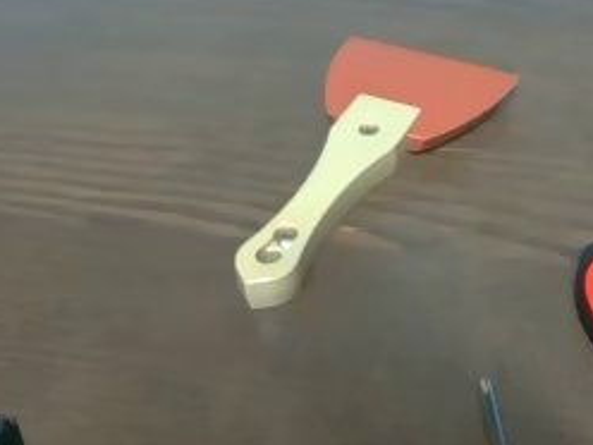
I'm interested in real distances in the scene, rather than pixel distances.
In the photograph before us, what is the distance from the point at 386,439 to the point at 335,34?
0.27m

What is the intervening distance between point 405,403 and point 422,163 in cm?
13.1

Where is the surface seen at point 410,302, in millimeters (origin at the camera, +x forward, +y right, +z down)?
(304, 45, 31)

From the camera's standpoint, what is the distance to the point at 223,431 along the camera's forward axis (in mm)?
273

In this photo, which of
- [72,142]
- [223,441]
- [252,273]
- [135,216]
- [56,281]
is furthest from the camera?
[72,142]

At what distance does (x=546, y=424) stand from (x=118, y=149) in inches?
9.58

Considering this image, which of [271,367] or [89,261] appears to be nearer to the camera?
[271,367]

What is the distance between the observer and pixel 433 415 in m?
0.27

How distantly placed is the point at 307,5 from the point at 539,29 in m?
0.15

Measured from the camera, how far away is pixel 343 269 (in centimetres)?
32.1

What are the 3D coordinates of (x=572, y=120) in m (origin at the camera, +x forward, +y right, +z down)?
(0.379, 0.141, -0.052)

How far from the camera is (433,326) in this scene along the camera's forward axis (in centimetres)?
29.5

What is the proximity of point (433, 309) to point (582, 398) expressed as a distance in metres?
0.07

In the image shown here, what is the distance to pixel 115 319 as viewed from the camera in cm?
31.6

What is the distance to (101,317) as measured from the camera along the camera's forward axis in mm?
318

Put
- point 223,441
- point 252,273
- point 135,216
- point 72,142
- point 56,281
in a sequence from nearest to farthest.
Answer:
point 223,441 < point 252,273 < point 56,281 < point 135,216 < point 72,142

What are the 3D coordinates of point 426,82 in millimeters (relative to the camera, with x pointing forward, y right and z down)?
(387, 67, -71)

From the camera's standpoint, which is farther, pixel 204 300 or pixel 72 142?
pixel 72 142

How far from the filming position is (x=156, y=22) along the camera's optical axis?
0.49 m

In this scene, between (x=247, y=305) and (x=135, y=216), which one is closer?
(x=247, y=305)

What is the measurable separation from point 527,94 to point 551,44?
2.17 inches

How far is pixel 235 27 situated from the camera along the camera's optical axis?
0.48 metres

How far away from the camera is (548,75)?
409 millimetres
